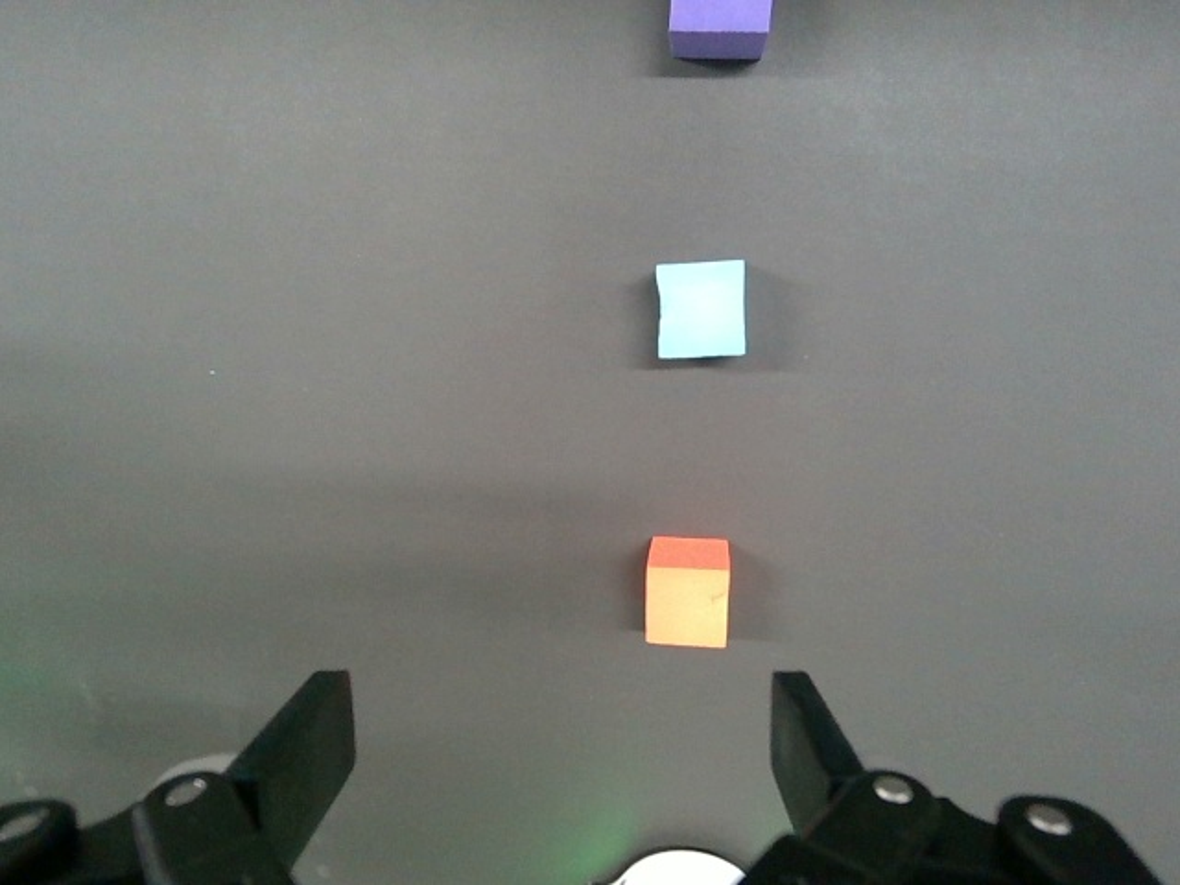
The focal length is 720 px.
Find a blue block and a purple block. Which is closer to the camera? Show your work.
Blue block: pixel (701, 308), depth ~ 48.0 cm
Purple block: pixel (719, 28), depth ~ 43.1 cm
Depths: 43.1 < 48.0
Answer: purple block
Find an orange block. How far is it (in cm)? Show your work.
Location: (690, 594)
Endpoints: (685, 645), (689, 537)
Size in the image = sqrt((689 - 685)**2 + (645 - 537)**2) = 108 px
Actual size ~ 8.4 cm
Depth = focal length * actual size / size in the image = 720 * 8.4 / 108 = 56.0 cm
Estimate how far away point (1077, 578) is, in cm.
53.5
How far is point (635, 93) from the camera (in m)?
0.502
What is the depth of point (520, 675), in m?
0.627
